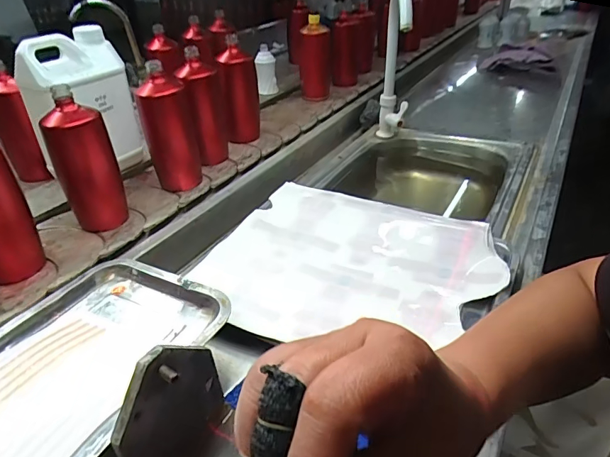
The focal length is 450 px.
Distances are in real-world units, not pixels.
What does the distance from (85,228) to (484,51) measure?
168.6 cm

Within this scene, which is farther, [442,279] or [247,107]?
[247,107]

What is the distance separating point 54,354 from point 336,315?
0.290m

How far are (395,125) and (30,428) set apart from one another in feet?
2.821

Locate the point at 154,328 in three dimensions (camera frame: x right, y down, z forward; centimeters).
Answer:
(-15.7, 10.5, 46.5)

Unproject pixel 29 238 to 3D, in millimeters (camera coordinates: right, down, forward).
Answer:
(-364, 14, 590)

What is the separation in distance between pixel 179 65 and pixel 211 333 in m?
0.880

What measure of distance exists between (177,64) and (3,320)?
0.792 m

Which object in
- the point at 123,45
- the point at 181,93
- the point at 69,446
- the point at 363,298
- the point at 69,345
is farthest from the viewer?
the point at 123,45

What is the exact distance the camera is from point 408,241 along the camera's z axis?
0.613 metres

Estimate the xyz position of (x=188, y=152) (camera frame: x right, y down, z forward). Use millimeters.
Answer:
(-203, -132, 777)

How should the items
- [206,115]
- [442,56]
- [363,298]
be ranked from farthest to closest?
[442,56] > [206,115] > [363,298]

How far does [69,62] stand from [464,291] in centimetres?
69.0

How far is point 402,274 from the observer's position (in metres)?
0.563

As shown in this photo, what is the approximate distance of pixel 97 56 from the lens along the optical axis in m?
0.746

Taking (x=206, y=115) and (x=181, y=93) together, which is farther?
(x=206, y=115)

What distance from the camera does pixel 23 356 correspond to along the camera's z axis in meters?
0.441

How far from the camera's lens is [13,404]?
0.397 meters

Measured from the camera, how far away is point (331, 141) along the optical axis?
3.236 feet

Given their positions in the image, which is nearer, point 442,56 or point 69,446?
point 69,446

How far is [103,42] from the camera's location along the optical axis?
774mm

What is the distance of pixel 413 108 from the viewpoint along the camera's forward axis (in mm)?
1619

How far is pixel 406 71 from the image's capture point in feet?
4.345
